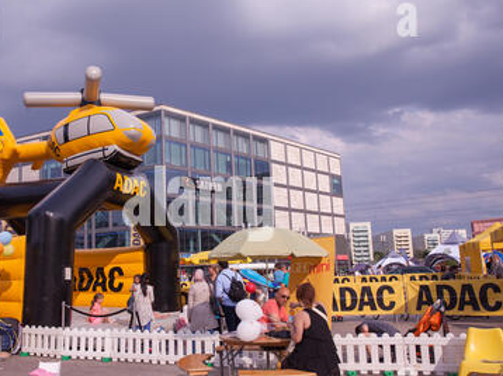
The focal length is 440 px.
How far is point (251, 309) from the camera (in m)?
5.719
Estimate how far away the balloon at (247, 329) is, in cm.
534.8
